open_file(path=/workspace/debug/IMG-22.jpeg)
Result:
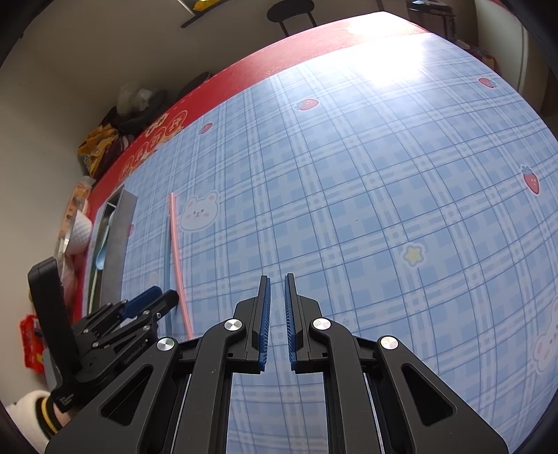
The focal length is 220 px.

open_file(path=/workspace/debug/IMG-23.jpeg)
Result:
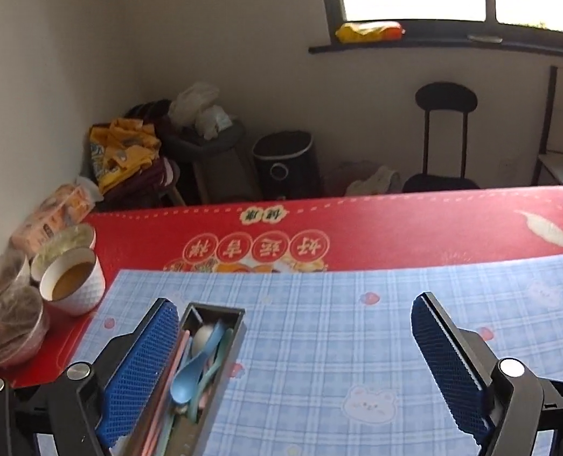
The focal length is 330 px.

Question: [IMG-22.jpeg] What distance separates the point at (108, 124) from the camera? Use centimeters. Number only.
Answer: 77.4

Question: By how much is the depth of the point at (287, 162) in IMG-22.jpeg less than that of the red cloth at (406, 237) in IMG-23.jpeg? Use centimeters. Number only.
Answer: 35.1

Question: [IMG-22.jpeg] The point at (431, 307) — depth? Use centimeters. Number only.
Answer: 10.9

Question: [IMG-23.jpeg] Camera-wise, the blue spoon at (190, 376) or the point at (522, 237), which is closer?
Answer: blue spoon at (190, 376)

